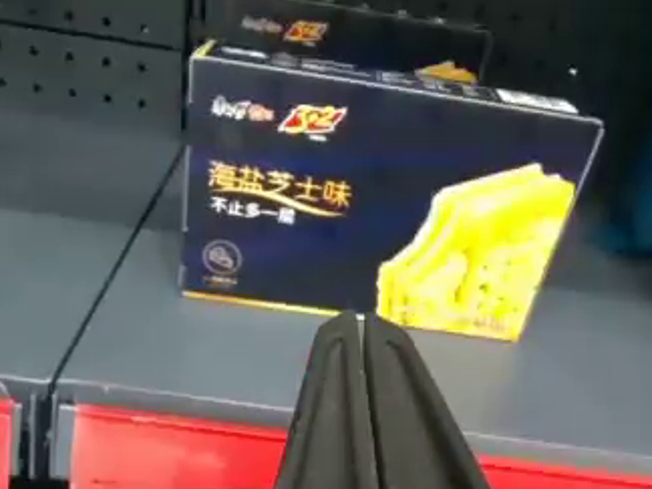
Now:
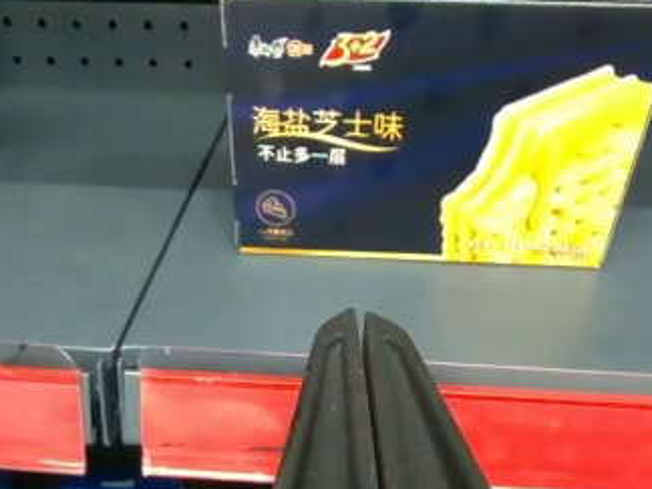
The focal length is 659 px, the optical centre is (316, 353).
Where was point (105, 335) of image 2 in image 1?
[40, 367]
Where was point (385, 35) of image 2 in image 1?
[341, 111]
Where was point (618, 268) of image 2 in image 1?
[533, 344]
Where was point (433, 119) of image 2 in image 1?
[379, 192]
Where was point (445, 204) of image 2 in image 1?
[383, 270]
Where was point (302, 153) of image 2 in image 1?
[253, 209]
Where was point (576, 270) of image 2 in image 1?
[496, 342]
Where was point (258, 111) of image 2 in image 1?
[215, 165]
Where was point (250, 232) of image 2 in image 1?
[195, 277]
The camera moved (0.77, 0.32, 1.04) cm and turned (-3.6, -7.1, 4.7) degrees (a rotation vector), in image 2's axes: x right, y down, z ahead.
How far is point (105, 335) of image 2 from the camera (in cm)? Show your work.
Match in image 1: (40, 367)
Lens distortion: small
Without the rotation = (40, 367) rotated by (3.6, 7.1, -4.7) degrees = (132, 344)
Disparity in x = 132 - 105 = 27 px
Pixels from centre = 132 - 316 = -184 px
Depth = (focal length * move right - pixels from centre * move ahead) / disparity = (659 * 0.77 - (-184) * 1.04) / 27 = (507.43 - (-191.36)) / 27 = 698.79 / 27 = 25.9 cm
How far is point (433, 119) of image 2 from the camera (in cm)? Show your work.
Match in image 1: (379, 192)
Lens distortion: small
Without the rotation = (379, 192) rotated by (3.6, 7.1, -4.7) degrees = (449, 136)
Disparity in y = 136 - 119 = 17 px
Pixels from centre = 136 - 353 = -217 px
Depth = (focal length * move down - pixels from centre * move ahead) / disparity = (659 * 0.32 - (-217) * 1.04) / 17 = (210.88 - (-225.68)) / 17 = 436.56 / 17 = 25.7 cm
